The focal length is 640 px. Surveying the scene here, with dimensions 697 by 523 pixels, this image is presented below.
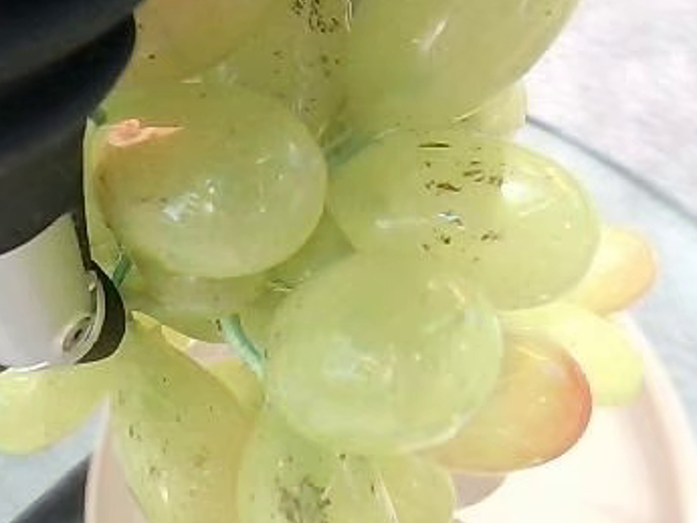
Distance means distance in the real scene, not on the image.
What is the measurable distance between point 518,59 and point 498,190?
0.070 ft

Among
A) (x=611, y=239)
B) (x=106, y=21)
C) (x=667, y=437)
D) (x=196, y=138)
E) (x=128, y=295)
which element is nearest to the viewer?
(x=106, y=21)

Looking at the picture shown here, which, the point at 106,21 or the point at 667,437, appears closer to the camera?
the point at 106,21

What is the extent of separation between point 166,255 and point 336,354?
0.028 m

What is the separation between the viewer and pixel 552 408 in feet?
0.349

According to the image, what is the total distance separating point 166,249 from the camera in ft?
0.288

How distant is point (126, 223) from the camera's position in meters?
0.088

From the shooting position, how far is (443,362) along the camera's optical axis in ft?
0.284

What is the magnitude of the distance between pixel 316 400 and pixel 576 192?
0.054 m

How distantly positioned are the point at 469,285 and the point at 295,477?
3.9 cm

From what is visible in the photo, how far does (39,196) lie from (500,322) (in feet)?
0.224

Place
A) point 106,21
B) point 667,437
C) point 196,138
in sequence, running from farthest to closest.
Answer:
point 667,437 → point 196,138 → point 106,21

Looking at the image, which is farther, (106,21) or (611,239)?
(611,239)

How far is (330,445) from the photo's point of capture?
0.093 meters

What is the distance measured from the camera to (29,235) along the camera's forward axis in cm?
7.0

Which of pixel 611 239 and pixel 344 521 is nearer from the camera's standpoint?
pixel 344 521

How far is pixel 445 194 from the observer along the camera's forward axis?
3.65 inches

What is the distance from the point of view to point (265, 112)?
0.086 metres

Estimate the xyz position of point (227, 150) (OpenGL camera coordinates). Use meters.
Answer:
(-0.016, 0.015, -0.083)

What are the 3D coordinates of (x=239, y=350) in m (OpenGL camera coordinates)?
(-0.018, -0.015, -0.107)

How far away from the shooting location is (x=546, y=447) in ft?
0.357

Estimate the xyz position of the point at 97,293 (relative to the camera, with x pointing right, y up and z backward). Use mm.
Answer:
(-38, -5, -94)
